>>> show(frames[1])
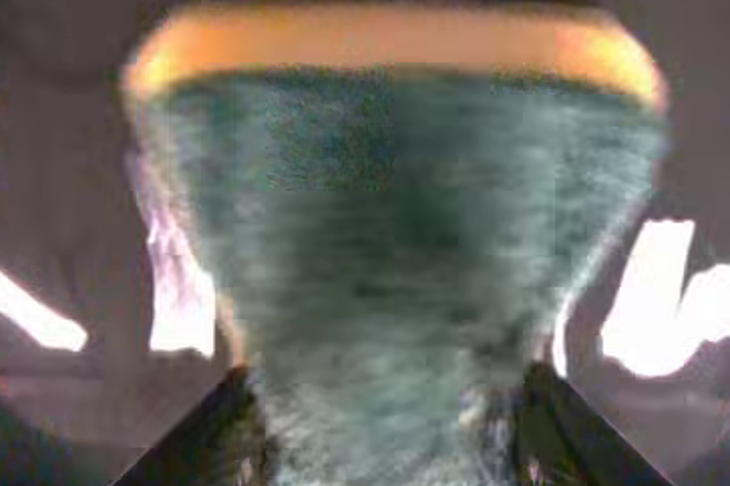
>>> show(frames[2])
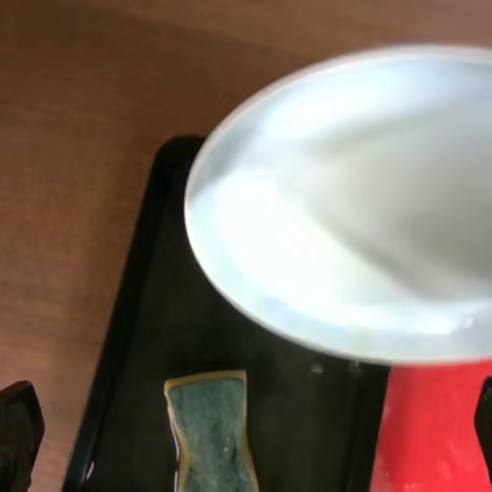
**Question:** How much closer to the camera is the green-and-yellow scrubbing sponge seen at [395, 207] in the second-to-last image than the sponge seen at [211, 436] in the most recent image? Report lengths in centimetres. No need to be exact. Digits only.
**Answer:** 22

